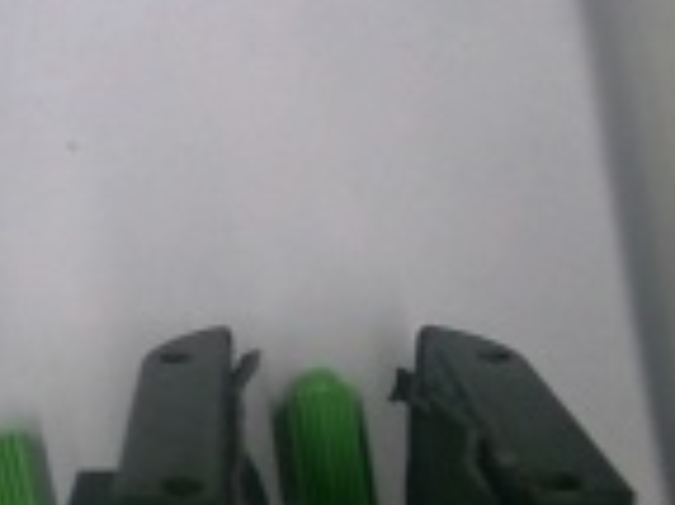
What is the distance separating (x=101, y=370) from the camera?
0.11 m

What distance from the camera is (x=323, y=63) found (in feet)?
0.37

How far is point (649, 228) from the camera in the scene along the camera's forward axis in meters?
0.12

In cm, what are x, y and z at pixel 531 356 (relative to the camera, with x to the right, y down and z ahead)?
(2.1, 1.1, 11.3)

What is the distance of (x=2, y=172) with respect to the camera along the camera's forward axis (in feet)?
0.36

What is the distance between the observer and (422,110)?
114mm

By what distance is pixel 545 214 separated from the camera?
0.12 metres

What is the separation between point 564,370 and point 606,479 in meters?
0.04

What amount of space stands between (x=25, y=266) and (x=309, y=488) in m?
0.04

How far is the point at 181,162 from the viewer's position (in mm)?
112

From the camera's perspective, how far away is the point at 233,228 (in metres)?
0.11

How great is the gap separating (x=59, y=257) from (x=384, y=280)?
0.116 feet

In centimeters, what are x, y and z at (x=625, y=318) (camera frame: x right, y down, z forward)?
(3.1, 0.7, 11.4)

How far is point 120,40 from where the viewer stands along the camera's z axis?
0.11 metres

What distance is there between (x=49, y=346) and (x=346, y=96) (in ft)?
0.14

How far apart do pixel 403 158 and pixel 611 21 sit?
0.03 meters

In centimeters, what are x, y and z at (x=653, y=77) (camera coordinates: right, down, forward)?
(3.4, -1.9, 11.7)
